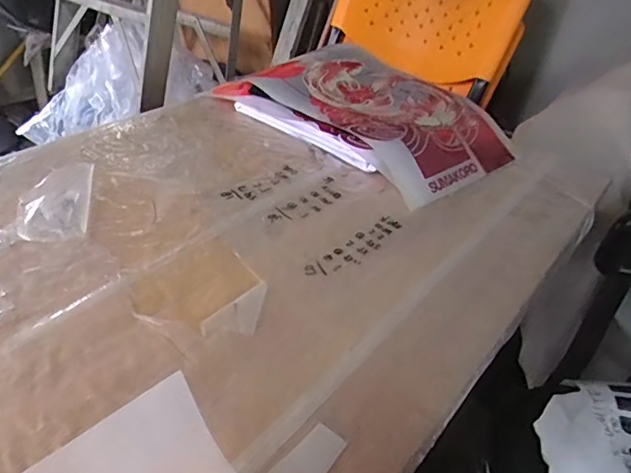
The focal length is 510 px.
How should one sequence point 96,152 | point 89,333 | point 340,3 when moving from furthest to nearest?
point 340,3
point 96,152
point 89,333

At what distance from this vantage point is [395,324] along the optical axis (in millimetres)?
469

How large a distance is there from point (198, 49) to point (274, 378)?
154.5 cm

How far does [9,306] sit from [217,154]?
32.7 centimetres

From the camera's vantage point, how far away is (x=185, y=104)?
76.1 cm

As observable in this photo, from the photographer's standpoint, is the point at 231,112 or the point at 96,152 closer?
the point at 96,152

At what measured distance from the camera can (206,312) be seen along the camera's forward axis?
1.445 feet

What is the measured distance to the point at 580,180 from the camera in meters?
0.72

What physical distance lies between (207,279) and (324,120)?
0.999 ft

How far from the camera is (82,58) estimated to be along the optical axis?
1423mm

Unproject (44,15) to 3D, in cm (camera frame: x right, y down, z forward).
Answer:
(-108.2, -88.3, 194.6)

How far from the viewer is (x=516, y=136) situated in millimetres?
1023

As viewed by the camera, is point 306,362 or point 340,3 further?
point 340,3

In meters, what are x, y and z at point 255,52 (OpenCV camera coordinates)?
(-0.191, -0.578, 1.585)

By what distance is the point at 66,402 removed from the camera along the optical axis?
35.6cm

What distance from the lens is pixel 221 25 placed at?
146.6 centimetres

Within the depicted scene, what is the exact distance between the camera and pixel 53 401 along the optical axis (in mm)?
354

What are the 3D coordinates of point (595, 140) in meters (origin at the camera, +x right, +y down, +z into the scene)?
(0.534, -0.185, 1.019)

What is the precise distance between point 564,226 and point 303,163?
334 millimetres

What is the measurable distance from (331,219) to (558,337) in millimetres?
538

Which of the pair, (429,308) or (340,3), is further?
(340,3)

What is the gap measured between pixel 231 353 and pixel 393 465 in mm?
150

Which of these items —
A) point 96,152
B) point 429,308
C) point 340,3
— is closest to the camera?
point 429,308
